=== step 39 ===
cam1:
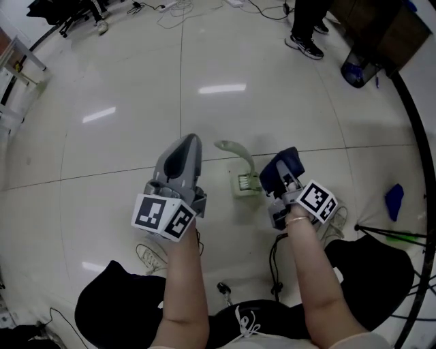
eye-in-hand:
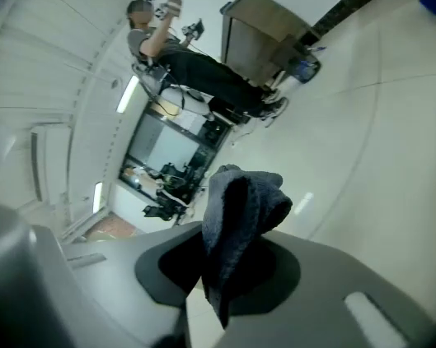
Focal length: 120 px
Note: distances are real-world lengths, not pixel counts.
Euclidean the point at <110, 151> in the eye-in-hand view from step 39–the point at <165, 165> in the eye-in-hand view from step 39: 6.3ft.
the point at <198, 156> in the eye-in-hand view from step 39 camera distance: 11.6ft.
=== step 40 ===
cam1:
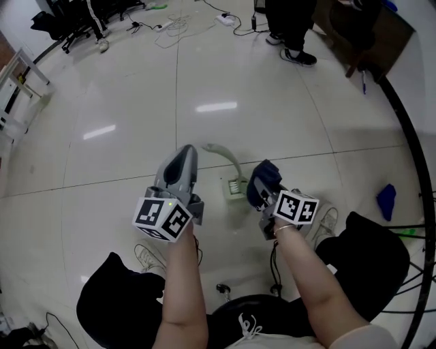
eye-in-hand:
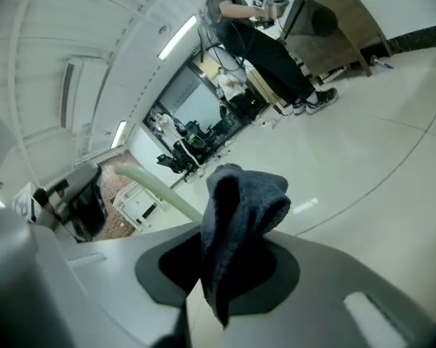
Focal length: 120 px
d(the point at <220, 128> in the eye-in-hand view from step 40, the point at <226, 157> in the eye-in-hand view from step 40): 6.7ft.
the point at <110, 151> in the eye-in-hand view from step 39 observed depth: 9.9ft.
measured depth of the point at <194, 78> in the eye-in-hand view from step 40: 9.5ft.
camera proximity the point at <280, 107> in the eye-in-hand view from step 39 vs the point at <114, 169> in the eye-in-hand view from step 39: The point at <280, 107> in the eye-in-hand view from step 39.
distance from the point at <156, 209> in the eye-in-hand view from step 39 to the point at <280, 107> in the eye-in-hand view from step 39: 10.4ft.
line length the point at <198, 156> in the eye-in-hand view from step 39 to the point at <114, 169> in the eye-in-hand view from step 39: 9.5ft.
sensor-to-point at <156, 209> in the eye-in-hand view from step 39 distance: 9.4ft.
